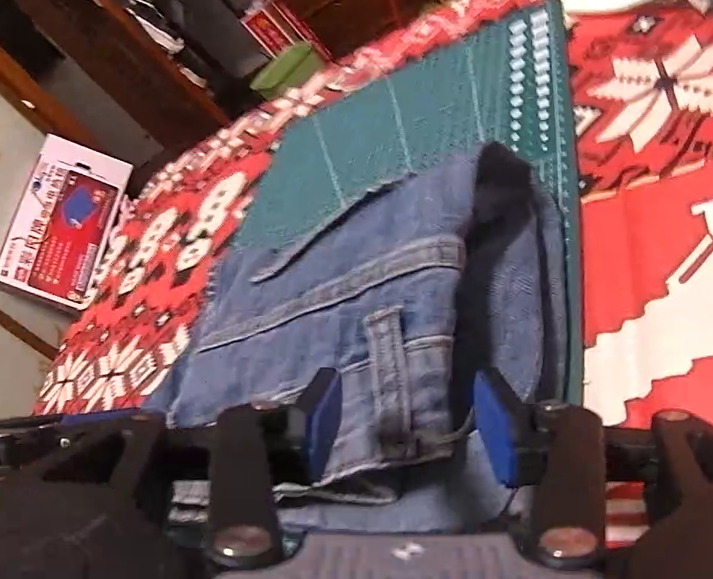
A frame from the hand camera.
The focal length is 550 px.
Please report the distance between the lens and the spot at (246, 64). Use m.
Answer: about 2.49 m
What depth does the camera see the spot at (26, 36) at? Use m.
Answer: about 2.48 m
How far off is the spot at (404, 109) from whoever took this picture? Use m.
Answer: about 0.41 m
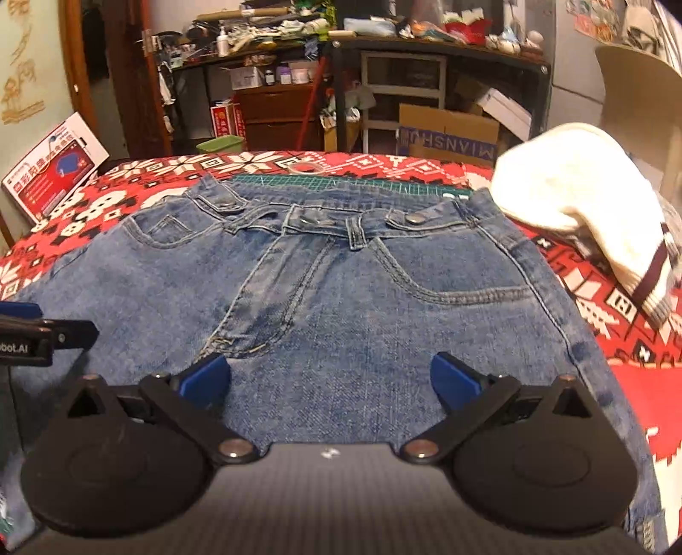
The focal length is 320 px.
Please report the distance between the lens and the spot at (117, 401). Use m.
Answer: about 0.06 m
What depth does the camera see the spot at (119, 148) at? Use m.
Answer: about 2.35 m
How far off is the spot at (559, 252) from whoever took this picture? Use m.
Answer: about 0.23 m
